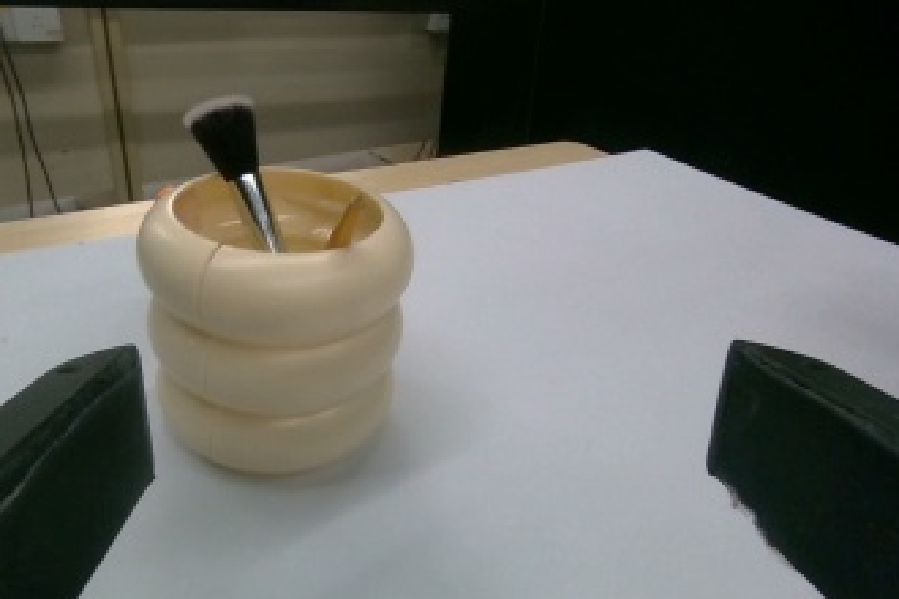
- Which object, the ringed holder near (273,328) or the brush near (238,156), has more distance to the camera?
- The brush sits farther back.
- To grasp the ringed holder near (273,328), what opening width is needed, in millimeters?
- Roughly 93 mm.
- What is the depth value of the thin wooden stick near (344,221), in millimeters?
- Maybe 243 mm.
